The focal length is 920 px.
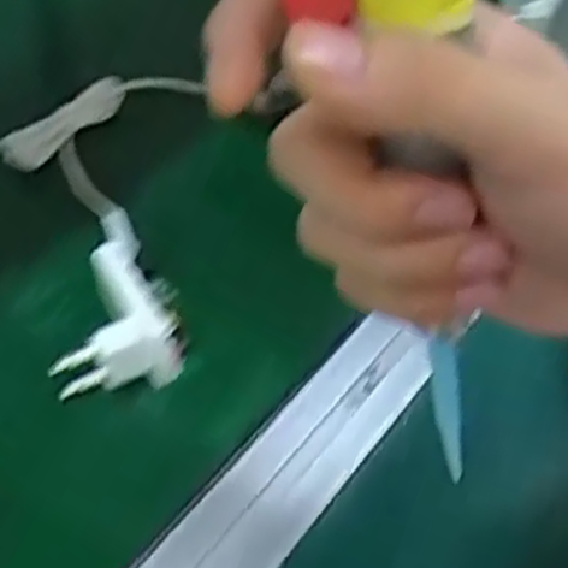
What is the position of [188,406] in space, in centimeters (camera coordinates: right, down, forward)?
(-4.1, 5.3, 40.3)

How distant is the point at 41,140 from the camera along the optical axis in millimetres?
490

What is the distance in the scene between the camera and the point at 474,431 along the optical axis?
429 mm

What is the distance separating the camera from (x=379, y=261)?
0.735 feet

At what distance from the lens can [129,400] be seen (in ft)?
1.320

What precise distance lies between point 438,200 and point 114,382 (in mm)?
224

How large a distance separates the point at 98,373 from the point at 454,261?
213 mm

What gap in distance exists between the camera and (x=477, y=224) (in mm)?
215

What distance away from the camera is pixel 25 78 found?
687mm

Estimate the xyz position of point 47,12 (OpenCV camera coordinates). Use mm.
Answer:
(-183, -210, 714)

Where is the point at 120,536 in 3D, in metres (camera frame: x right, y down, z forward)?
(-0.069, 0.107, 0.396)

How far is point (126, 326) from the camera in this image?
382mm

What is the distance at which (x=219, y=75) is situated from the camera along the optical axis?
0.693 ft

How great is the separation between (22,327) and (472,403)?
20.9 centimetres

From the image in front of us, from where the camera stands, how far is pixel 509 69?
7.72 inches

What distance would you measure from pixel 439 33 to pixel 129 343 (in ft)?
0.747

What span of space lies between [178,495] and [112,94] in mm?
241
